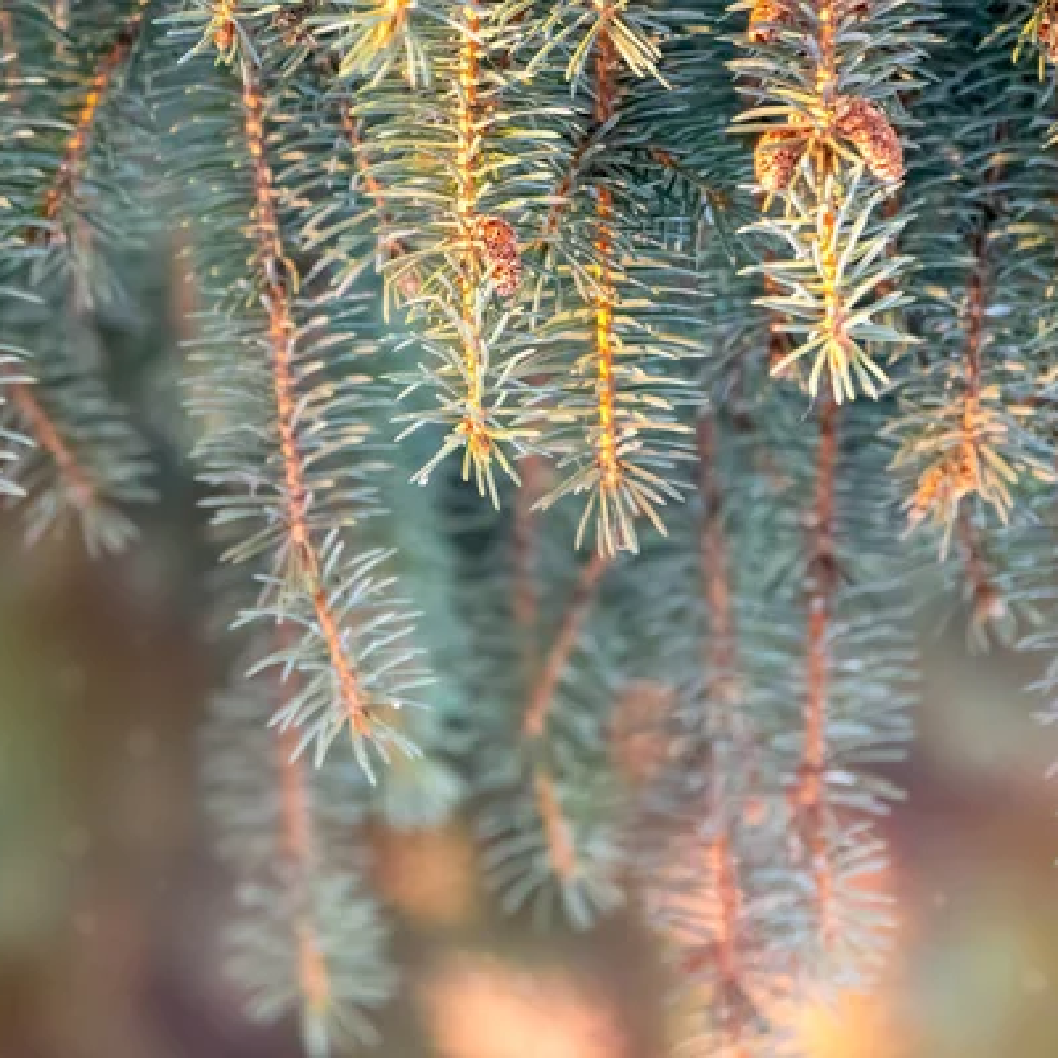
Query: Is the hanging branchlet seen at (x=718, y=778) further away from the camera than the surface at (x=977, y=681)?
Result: No.
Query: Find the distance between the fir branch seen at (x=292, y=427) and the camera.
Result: 474 mm.
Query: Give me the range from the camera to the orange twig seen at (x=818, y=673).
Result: 570 mm.
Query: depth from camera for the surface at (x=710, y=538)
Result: 578 mm.
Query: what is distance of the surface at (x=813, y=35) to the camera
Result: 401 mm.
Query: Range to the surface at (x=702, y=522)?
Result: 579 mm.
